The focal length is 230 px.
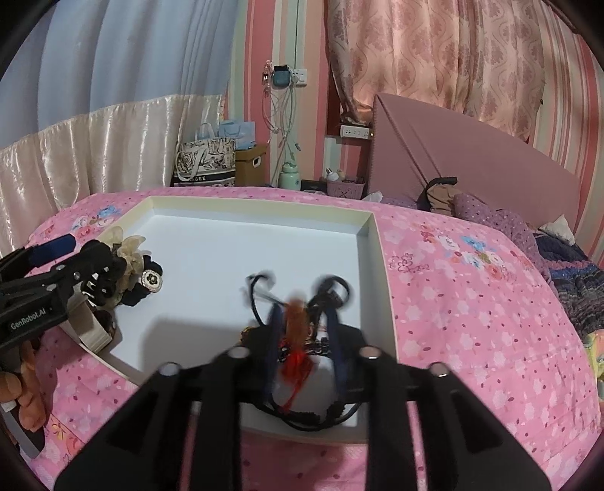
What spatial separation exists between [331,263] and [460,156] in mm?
1157

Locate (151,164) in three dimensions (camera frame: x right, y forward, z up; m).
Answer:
(-0.513, 0.634, 0.282)

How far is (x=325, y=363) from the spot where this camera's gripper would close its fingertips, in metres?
0.052

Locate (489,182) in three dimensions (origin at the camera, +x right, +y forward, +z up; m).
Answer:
(1.043, 0.949, 0.362)

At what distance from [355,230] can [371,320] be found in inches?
5.24

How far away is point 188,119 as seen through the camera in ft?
2.461

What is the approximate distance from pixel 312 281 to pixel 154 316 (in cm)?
15.3

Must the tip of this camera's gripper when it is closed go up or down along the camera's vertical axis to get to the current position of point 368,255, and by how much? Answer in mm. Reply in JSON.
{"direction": "up", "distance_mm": 28}

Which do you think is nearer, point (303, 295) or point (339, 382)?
point (339, 382)

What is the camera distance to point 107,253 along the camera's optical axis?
0.150 meters

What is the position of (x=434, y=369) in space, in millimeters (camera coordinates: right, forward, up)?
(49, 67, -45)

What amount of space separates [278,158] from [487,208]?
106.9cm

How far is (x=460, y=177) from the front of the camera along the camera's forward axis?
974mm

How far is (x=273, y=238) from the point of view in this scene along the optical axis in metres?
0.273

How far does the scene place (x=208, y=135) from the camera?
0.945 meters

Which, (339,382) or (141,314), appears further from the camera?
(141,314)

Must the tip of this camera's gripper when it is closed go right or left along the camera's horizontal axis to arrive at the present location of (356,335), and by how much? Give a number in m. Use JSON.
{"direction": "right", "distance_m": 0.022}

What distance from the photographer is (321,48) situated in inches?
32.80

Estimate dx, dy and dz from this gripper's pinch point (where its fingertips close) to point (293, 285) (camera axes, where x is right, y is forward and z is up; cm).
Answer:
(-0.9, 8.5, 0.2)

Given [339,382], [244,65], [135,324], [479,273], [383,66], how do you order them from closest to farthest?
[339,382]
[135,324]
[479,273]
[383,66]
[244,65]

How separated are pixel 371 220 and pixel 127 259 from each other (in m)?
0.269

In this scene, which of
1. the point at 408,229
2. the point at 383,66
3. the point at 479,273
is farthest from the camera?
the point at 383,66

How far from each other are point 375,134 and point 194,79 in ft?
2.745

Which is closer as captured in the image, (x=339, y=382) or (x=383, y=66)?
(x=339, y=382)

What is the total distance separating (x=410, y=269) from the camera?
230mm

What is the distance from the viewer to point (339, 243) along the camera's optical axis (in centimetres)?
27.1

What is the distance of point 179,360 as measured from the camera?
0.141 metres
